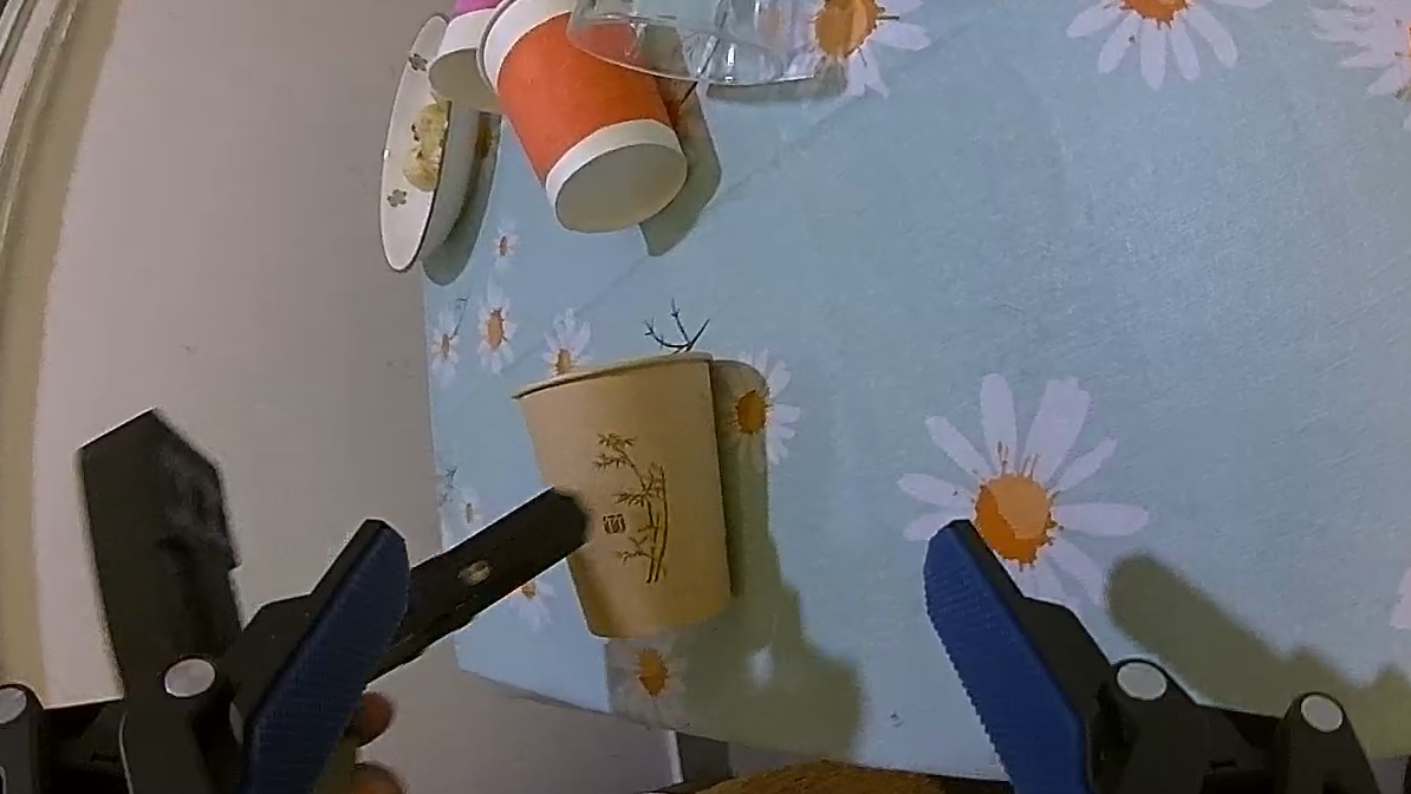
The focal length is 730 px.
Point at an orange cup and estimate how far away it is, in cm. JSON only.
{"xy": [592, 124], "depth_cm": 25.4}
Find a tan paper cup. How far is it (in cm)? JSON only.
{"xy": [624, 434], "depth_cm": 21.8}
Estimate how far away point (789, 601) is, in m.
0.226
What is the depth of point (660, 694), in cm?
28.5
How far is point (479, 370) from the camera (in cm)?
47.8
